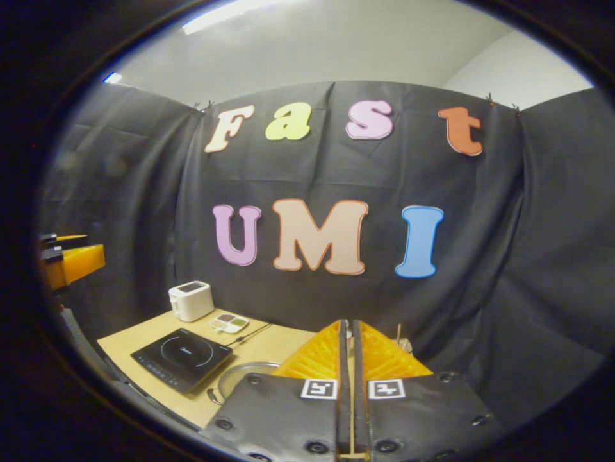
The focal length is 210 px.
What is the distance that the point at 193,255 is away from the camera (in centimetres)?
101.3

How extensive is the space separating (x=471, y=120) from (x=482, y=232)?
0.60 meters

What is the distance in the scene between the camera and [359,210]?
2.467ft

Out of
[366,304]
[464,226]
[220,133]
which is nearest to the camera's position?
[464,226]

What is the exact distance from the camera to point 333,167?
78.4 cm

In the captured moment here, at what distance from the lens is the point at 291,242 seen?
2.780 feet

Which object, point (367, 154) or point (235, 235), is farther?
point (235, 235)

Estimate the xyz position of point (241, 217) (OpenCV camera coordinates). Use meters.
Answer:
(-0.302, -0.067, 0.910)

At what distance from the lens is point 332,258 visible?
0.80 meters

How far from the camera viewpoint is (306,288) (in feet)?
2.77

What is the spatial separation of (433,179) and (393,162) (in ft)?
0.58

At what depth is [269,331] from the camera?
32.97 inches

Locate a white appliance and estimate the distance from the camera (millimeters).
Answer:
[190,299], 803 millimeters

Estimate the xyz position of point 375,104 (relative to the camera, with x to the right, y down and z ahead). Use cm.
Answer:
(27.0, -65.5, 73.4)

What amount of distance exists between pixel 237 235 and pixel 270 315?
0.45 meters

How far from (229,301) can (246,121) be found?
104.6cm

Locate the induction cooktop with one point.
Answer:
[182,357]

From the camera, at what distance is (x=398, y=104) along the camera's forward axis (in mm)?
696

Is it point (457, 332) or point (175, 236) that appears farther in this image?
point (175, 236)
